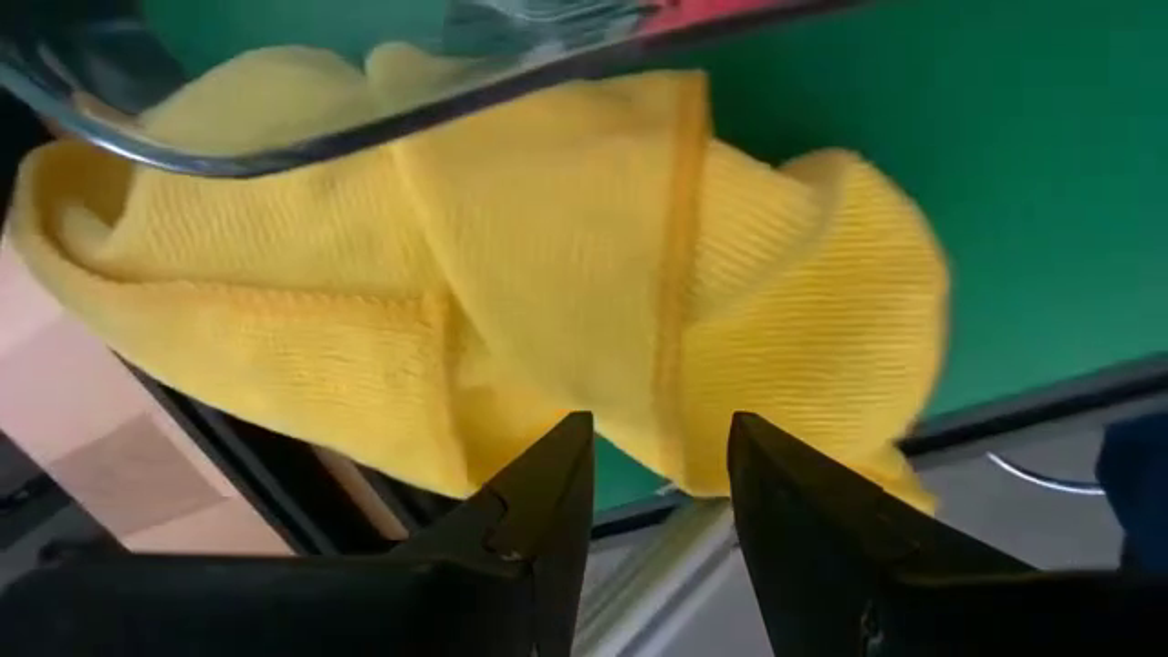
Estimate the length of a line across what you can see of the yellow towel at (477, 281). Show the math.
Real size ≈ 18.2 cm
Edges: (36, 273), (944, 291)
Size in the image = sqrt((944 - 36)^2 + (291 - 273)^2) = 908 px
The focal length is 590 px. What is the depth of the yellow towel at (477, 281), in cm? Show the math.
Depth = focal length * real size / size in the image = 590 * 18.2 / 908 = 11.8 cm
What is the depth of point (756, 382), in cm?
12.3
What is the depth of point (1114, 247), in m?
0.149
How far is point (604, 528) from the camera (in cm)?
20.2
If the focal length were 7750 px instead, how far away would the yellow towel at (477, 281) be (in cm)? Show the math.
Depth = focal length * real size / size in the image = 7750 * 18.2 / 908 = 155.3 cm
